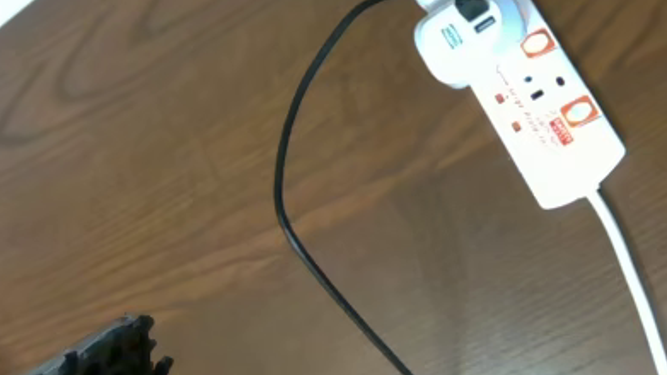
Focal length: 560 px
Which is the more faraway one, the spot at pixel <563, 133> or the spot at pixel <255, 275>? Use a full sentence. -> Measured from the camera, the farther of the spot at pixel <563, 133> and the spot at pixel <255, 275> is the spot at pixel <255, 275>.
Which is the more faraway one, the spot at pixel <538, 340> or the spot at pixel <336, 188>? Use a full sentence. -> Measured from the camera, the farther of the spot at pixel <538, 340> and the spot at pixel <336, 188> is the spot at pixel <336, 188>.
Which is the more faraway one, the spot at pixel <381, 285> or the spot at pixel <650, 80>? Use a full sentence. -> Measured from the camera, the farther of the spot at pixel <381, 285> and the spot at pixel <650, 80> is the spot at pixel <381, 285>.
